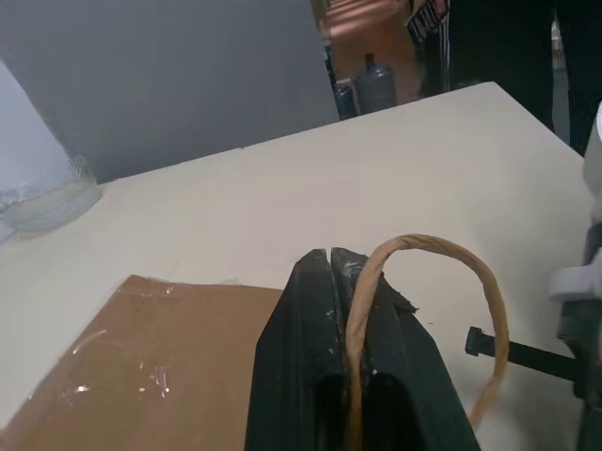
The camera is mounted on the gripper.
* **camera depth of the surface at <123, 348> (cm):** 29.5
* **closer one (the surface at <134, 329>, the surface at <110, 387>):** surface at <110, 387>
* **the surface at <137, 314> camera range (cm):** 32.9
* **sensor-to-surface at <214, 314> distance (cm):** 29.6
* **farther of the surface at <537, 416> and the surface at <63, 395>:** surface at <63, 395>
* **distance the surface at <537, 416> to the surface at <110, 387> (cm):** 26.3
